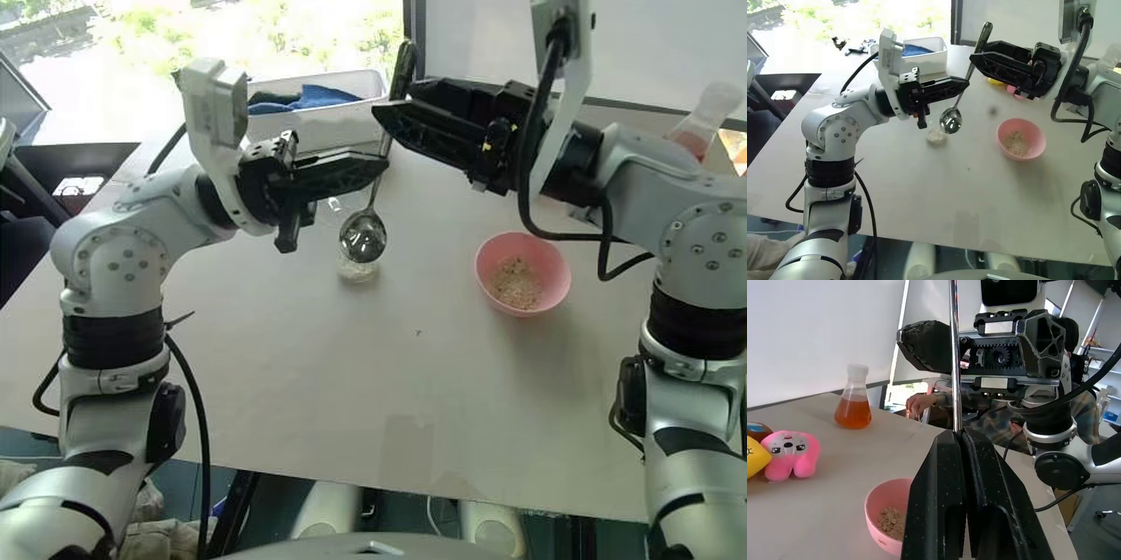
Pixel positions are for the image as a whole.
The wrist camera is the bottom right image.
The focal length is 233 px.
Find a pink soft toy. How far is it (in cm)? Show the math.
Position in the image: (793, 453)
Edges: (788, 430), (793, 473)
Span in pixels = √((793 − 788)² + (473 − 430)²) = 43 px
Actual span ≈ 7.7 cm
Depth = focal length × actual span / span in pixels = 233 × 7.7 / 43 = 41.7 cm
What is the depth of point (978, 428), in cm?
106.4
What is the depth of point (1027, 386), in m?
0.144
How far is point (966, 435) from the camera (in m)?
0.085
